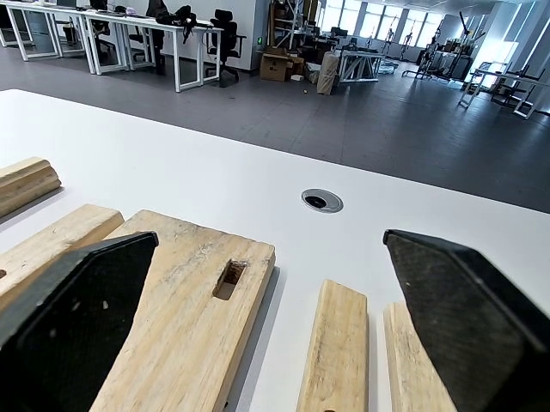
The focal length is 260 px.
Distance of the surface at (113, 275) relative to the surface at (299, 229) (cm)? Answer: 23.9 centimeters
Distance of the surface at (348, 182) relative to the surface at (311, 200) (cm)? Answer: 9.4 centimeters
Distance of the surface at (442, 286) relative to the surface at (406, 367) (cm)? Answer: 13.6 centimeters
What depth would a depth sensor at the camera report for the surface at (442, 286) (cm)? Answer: 6.6 centimeters
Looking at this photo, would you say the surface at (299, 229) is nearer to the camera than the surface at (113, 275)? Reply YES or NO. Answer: NO
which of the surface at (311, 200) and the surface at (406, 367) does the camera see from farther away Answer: the surface at (311, 200)
